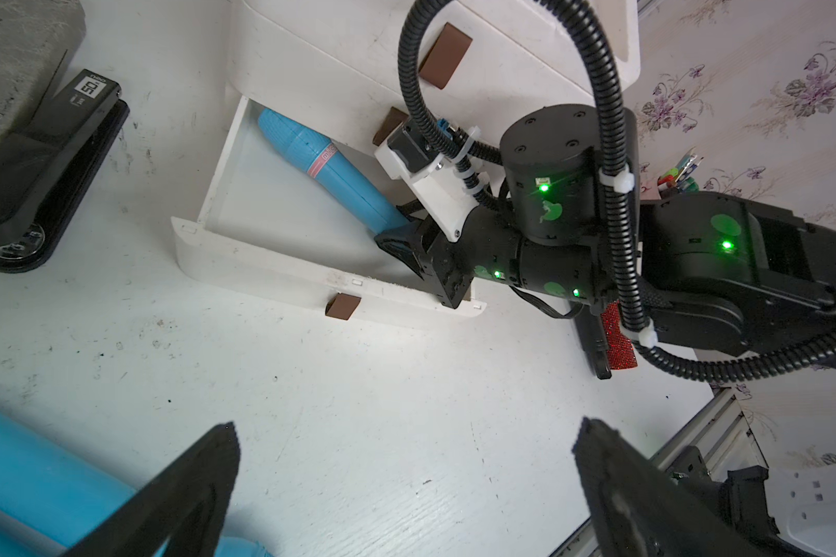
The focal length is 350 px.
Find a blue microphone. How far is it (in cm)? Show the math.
Pixel: (328, 172)
Endpoints: (319, 184), (343, 155)
Size in the image = √((343 - 319)² + (184 - 155)²) = 38 px
True size ≈ 3.3 cm
Depth = focal length · true size / size in the image = 350 · 3.3 / 38 = 30.4 cm
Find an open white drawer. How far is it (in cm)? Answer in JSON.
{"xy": [253, 264], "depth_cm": 25.8}
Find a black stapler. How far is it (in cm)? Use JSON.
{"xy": [42, 172], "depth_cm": 22.5}
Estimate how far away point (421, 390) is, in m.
0.359
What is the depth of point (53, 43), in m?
0.271
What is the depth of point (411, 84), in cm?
19.0
